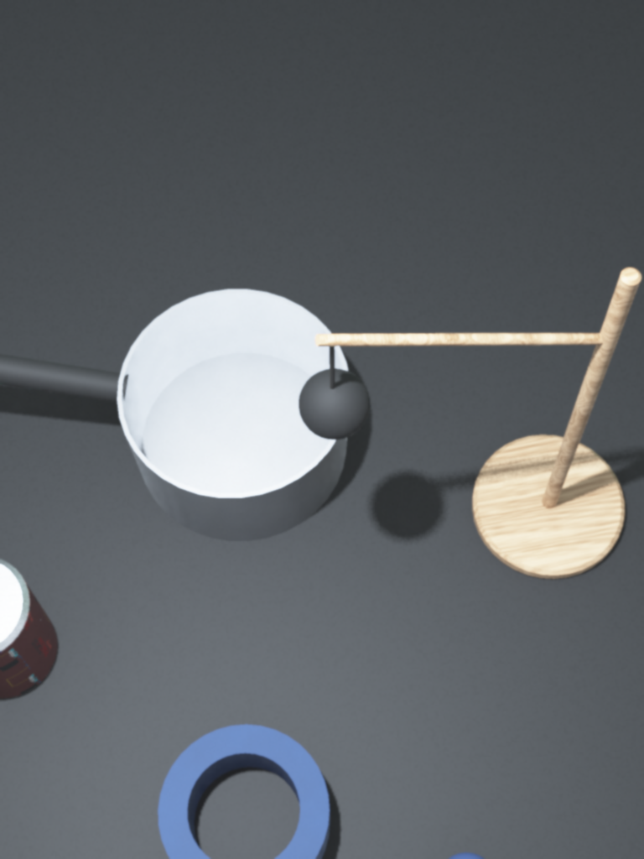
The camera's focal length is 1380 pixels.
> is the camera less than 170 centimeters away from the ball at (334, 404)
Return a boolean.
True
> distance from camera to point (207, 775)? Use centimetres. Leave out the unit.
95.6
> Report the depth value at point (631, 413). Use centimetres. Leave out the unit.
110.0
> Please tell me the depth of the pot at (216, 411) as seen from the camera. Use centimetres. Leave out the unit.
110.1
